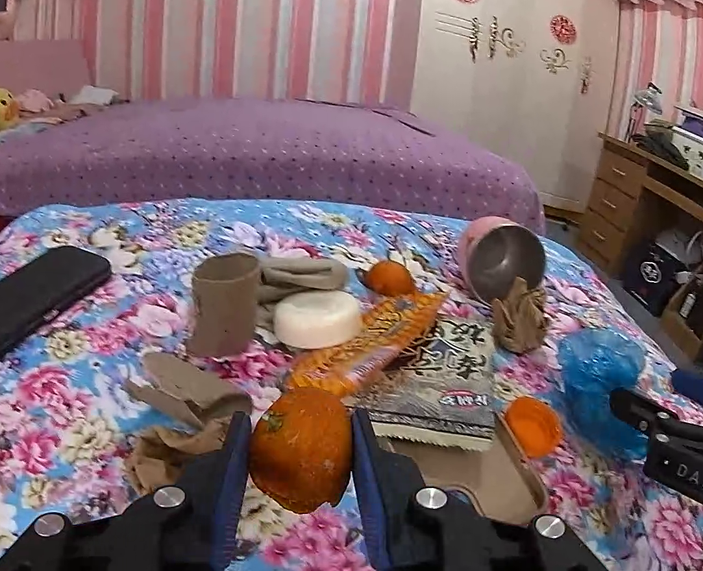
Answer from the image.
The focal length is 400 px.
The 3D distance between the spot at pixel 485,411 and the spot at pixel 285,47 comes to 2.90 m.
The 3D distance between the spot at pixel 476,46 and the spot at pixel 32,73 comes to 2.59 m.
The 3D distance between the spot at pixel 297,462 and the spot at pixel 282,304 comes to 0.19 m.
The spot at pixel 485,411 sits 0.19 m from the camera.
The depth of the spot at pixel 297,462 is 0.09 m.
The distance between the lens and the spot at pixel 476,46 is 2.07 m.
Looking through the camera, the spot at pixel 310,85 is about 2.62 m away.
